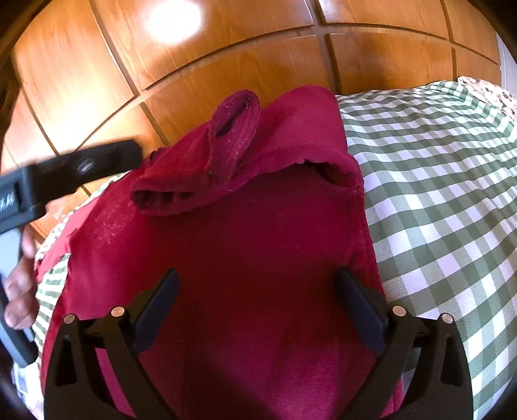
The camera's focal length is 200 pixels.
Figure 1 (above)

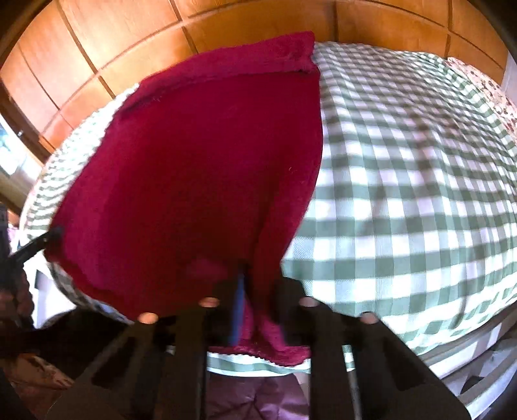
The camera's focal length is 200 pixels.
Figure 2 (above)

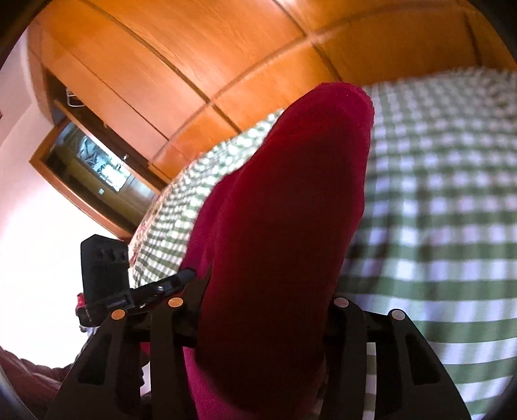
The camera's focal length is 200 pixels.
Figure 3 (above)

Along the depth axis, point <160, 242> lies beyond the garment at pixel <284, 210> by 0.39 m.
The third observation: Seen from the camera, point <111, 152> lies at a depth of 1.36 m.
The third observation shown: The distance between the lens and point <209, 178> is 0.51 m.
